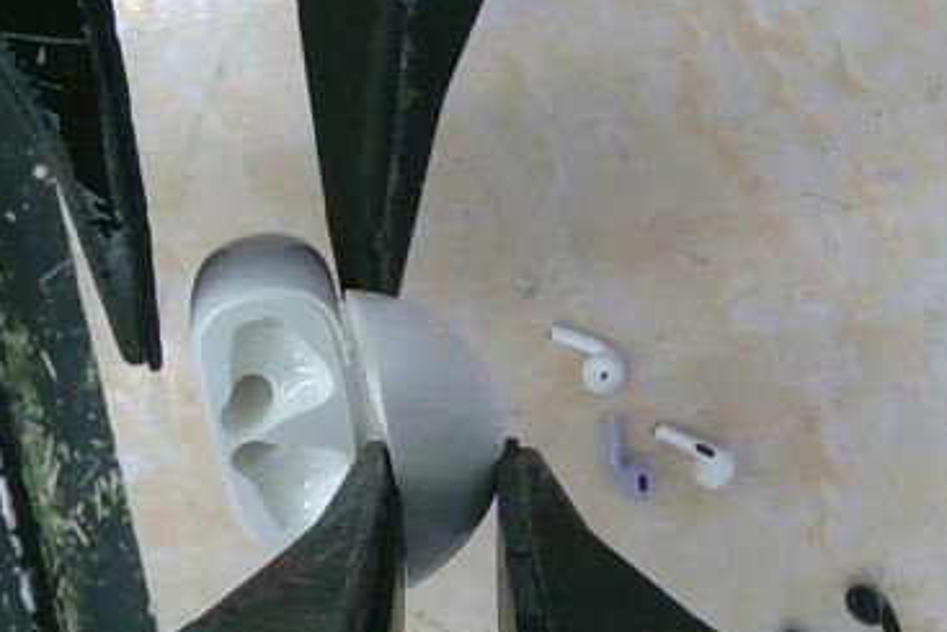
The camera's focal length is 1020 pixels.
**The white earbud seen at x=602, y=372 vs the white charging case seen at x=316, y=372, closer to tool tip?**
The jaws are nearer to one of the white earbud seen at x=602, y=372 and the white charging case, namely the white charging case.

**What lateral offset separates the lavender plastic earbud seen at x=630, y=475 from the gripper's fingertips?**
The sideways correction needed to align the end effector with the lavender plastic earbud seen at x=630, y=475 is 2.2 in right.

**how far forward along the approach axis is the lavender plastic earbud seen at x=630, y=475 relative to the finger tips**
The approach depth from the fingertips to the lavender plastic earbud seen at x=630, y=475 is about 4.6 in.

